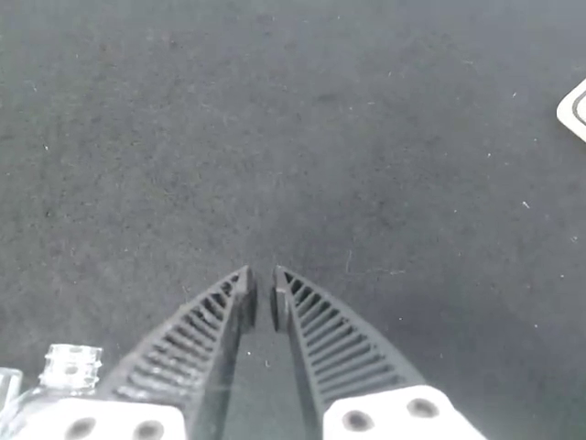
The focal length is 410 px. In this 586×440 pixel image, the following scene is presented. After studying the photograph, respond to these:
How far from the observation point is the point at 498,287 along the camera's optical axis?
17.6 cm

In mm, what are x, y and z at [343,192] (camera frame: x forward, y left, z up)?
(192, -26, 11)

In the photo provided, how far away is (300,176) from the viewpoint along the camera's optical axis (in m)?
0.20

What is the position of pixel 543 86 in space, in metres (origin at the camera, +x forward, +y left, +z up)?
(0.198, -0.122, 0.062)

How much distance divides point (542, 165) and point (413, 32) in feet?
0.29

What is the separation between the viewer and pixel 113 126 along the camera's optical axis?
210 mm

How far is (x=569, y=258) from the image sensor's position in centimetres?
17.7

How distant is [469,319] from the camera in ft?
0.57

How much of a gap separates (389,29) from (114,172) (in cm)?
15.5

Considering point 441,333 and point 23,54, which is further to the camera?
point 23,54

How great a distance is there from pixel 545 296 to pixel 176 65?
20.4 cm

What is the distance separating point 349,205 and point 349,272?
0.03 meters

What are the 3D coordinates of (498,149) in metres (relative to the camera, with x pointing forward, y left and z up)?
(0.191, -0.097, 0.031)

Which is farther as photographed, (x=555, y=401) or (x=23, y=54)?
(x=23, y=54)

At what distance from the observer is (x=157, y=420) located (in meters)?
0.08

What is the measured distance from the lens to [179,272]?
187mm

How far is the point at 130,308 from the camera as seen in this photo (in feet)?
0.60

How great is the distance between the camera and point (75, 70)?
22.1cm

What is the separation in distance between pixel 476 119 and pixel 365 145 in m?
0.05

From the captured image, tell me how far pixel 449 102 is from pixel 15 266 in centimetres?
21.8
